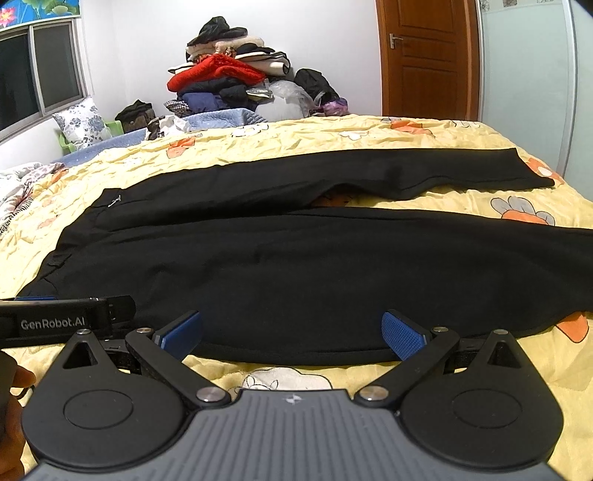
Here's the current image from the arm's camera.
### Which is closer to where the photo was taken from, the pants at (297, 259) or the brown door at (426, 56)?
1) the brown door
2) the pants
2)

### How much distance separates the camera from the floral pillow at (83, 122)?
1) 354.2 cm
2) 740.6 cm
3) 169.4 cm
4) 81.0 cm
3)

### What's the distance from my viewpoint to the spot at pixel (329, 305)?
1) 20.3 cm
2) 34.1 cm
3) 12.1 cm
1)

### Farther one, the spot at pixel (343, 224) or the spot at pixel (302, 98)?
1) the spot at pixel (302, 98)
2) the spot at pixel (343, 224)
1)

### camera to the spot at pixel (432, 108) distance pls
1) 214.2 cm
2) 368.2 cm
1)

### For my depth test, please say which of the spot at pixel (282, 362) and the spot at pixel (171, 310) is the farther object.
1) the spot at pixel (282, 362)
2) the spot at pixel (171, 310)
2)

